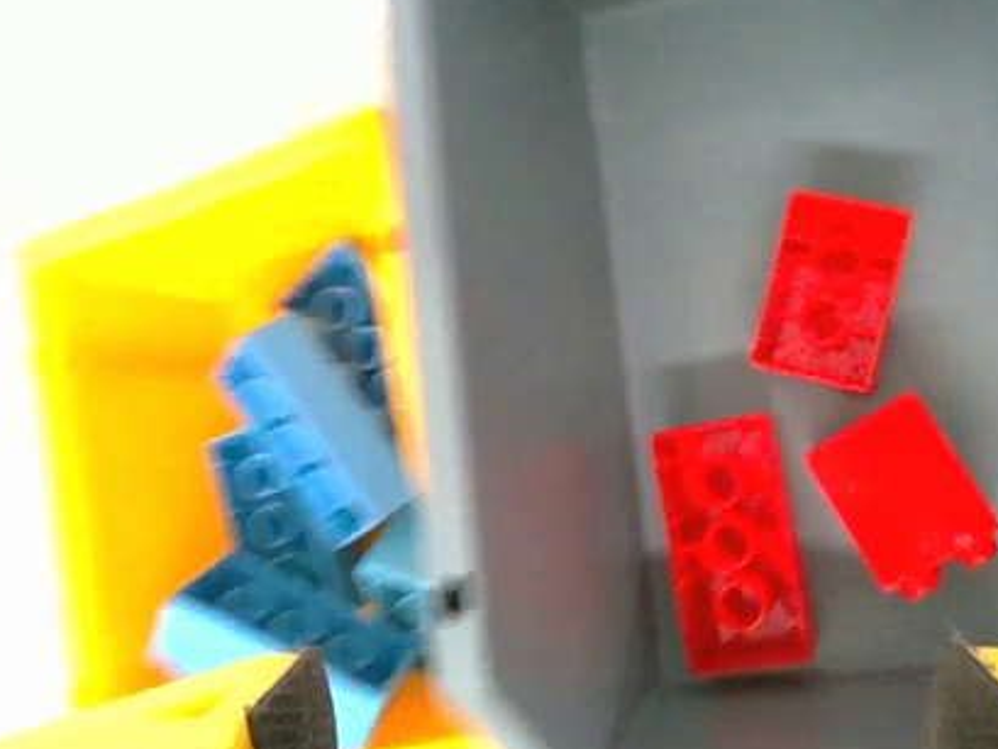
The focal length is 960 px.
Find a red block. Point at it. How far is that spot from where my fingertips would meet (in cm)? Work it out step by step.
Where the fingertips would meet: at (628, 701), depth ≈ 9.3 cm
Red block: at (740, 598), depth ≈ 25.3 cm
Ahead = object depth - fingertip depth = 25.3 - 9.3 = 16.0 cm
Right of the fingertips ≈ 3.2 cm
Down from the fingertips ≈ 3.3 cm
Total distance = √(ahead² + right² + down²) = √(16.0² + 3.2² + 3.3²) = 16.6 cm
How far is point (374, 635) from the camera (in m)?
0.27
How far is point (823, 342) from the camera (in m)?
0.25
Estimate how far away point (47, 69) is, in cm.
36.8
